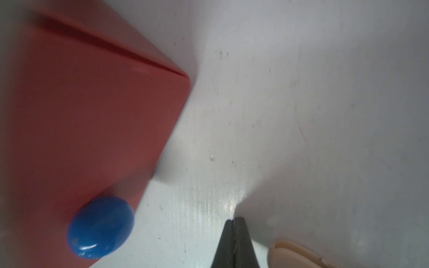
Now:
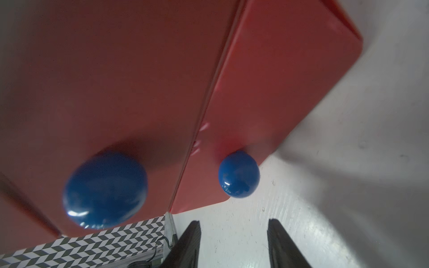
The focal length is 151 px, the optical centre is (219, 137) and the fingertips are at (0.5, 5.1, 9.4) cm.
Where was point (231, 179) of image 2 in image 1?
[90, 239]
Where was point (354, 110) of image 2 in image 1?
[199, 131]
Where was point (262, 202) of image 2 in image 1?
[156, 229]
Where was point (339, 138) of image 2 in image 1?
[196, 155]
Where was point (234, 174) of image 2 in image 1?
[93, 230]
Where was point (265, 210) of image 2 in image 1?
[161, 237]
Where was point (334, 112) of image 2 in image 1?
[187, 133]
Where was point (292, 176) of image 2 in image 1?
[174, 196]
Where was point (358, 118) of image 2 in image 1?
[203, 138]
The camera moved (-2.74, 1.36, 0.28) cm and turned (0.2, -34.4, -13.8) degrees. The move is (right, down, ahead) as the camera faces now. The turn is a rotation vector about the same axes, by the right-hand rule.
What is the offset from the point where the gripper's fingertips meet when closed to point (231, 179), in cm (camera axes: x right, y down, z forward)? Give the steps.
Same point in image 1: (90, 239)
Lens distortion: small
Corrected for the turn = (90, 239) rotated by (-0.2, 34.4, 13.8) degrees = (188, 197)
Disparity in x = 188 - 231 = -43 px
Pixels from centre = 188 - 219 = -31 px
Depth = (focal length * move right - pixels from centre * move ahead) / disparity = (151 * (-2.74) - (-31) * 0.28) / (-43) = (-413.74 - (-8.68)) / (-43) = -405.06 / (-43) = 9.4 cm
Right of the camera = (x - centre x) * depth / focal length = (231 - 219) * 9.4 / 151 = 0.7 cm
Down from the camera = (y - centre y) * depth / focal length = (179 - 137) * 9.4 / 151 = 2.6 cm
Offset = (right, down, depth) - fingertips = (0.7, 2.6, 9.4) - (0.5, 5.1, 9.4) = (0.2, -2.5, 0.0) cm
Would the fingertips close on that exact spot? no
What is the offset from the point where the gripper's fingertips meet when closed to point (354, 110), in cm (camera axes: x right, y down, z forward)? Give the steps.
Same point in image 1: (199, 131)
Lens distortion: small
Corrected for the turn = (199, 131) rotated by (-0.2, 34.4, 13.8) degrees = (297, 138)
Disparity in x = 297 - 354 = -57 px
Pixels from centre = 297 - 219 = 78 px
Depth = (focal length * move right - pixels from centre * move ahead) / disparity = (151 * (-2.74) - 78 * 0.28) / (-57) = (-413.74 - 21.84) / (-57) = -435.58 / (-57) = 7.6 cm
Right of the camera = (x - centre x) * depth / focal length = (354 - 219) * 7.6 / 151 = 6.8 cm
Down from the camera = (y - centre y) * depth / focal length = (110 - 137) * 7.6 / 151 = -1.4 cm
Offset = (right, down, depth) - fingertips = (6.8, -1.4, 7.6) - (0.5, 5.1, 9.4) = (6.3, -6.5, -1.8) cm
Would the fingertips close on that exact spot? no
